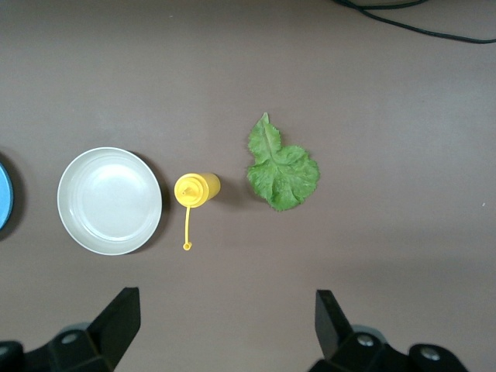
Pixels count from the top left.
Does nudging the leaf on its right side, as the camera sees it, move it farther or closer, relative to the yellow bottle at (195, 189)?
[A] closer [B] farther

A

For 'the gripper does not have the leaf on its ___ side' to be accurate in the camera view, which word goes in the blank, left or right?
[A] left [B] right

A

